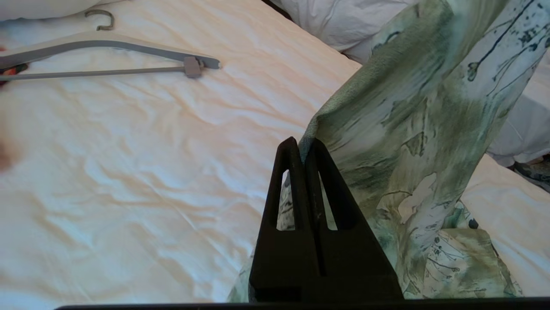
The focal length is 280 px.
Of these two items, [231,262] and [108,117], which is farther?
[108,117]

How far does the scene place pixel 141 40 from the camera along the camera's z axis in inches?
22.07

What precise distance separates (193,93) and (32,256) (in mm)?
337

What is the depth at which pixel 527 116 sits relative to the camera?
3.015ft

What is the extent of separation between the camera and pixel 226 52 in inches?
24.17

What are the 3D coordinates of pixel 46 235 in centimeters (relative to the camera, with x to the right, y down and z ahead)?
(-27.8, 9.4, 33.2)

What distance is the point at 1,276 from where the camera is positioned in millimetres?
299

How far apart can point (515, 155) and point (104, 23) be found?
4.421ft

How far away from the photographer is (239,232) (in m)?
0.389

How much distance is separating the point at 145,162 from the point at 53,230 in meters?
0.139

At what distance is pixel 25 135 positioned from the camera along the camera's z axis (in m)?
0.402

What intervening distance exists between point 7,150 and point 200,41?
398 mm

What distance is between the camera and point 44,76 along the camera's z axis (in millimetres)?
466

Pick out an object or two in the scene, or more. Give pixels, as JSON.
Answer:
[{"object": "grey hanger", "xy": [107, 43]}]

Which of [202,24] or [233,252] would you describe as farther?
[202,24]

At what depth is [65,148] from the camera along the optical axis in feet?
1.328

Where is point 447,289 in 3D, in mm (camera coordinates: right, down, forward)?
(226, 174, 361)

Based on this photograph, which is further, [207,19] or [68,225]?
[207,19]
